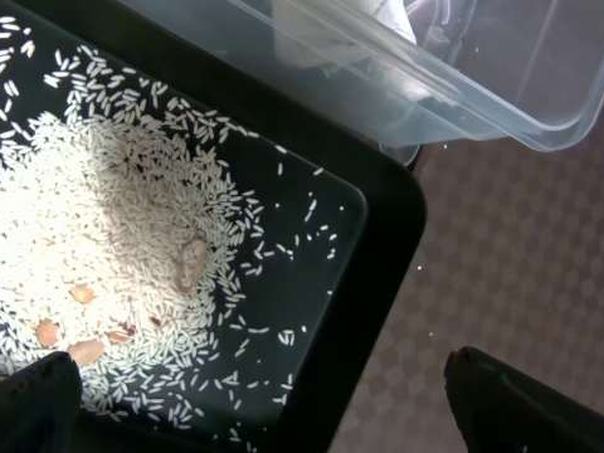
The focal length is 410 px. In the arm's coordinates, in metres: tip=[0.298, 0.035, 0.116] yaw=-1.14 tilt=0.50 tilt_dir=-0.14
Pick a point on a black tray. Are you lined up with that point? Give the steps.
Black tray: pixel (101, 23)
Where the gripper would land: (190, 283)
Gap right in the picture ~ -0.042 m
Gap up in the picture ~ 0.122 m
Picture right, in the arm's axes = (cos(yaw), sin(yaw)) = (cos(-1.14), sin(-1.14)) = (0.418, -0.909)
Picture up, in the arm's axes = (-sin(yaw), cos(yaw)) = (0.909, 0.418)
Move = gap right * picture right + gap up * picture up = -0.042 * (0.418, -0.909) + 0.122 * (0.909, 0.418) = (0.093, 0.089) m
Goal = tip + move = (0.298, 0.035) + (0.093, 0.089) = (0.391, 0.124) m
Length of the move = sqrt(0.093**2 + 0.089**2) = 0.129 m
Lined up (within 0.02 m)? 0.129 >= 0.02, so no
